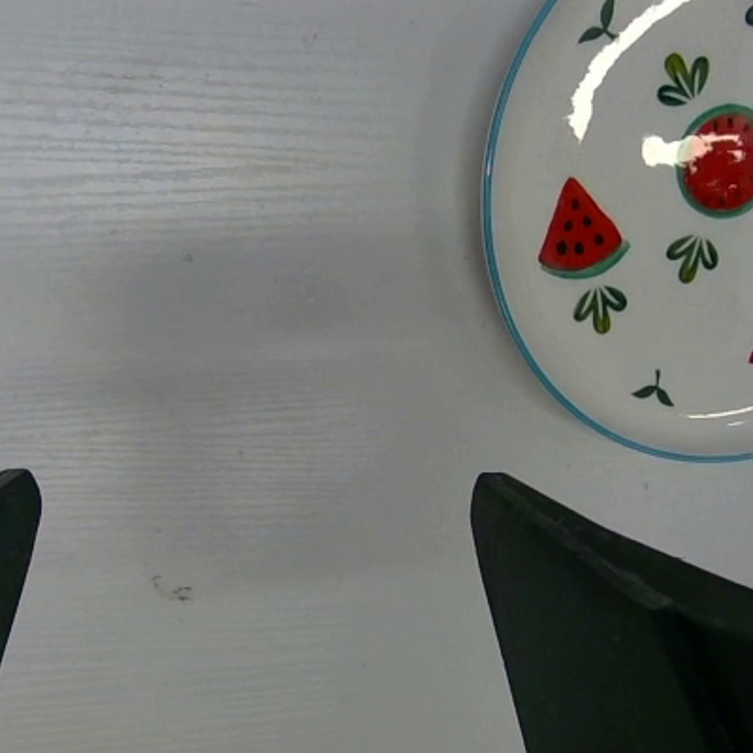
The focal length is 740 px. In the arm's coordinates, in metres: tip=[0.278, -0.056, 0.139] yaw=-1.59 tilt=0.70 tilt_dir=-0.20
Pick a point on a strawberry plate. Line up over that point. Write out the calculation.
Strawberry plate: at (689, 200)
Spot straight below the gripper: (216, 381)
Error right in the picture ≈ 0.175 m
Error up in the picture ≈ 0.066 m
Picture right, in the arm's axes = (cos(yaw), sin(yaw)) = (cos(-1.59), sin(-1.59)) = (-0.019, -1.000)
Picture up, in the arm's axes = (-sin(yaw), cos(yaw)) = (1.000, -0.019)
Move = error right * picture right + error up * picture up = 0.175 * (-0.019, -1.000) + 0.066 * (1.000, -0.019) = (0.063, -0.176) m
New position = tip + move = (0.278, -0.056) + (0.063, -0.176) = (0.341, -0.232) m
Distance to move = sqrt(0.063^2 + (-0.176)^2) = 0.187 m
Lined up before the move (within 0.02 m)? 0.187 >= 0.02, so no
